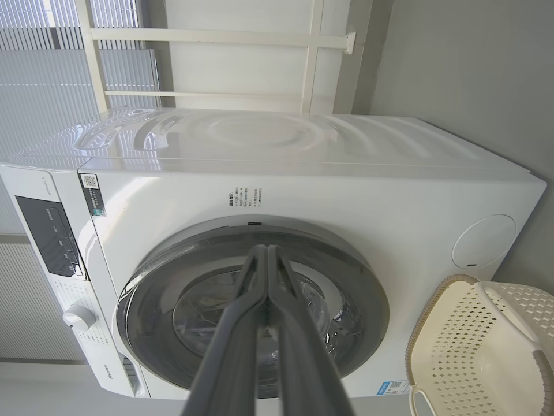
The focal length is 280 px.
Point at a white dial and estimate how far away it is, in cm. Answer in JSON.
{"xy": [78, 316], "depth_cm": 49.6}
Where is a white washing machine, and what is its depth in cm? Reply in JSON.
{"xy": [152, 192], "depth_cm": 38.3}
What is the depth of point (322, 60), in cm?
104.0
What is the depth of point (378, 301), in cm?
42.9
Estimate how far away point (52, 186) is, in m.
0.380
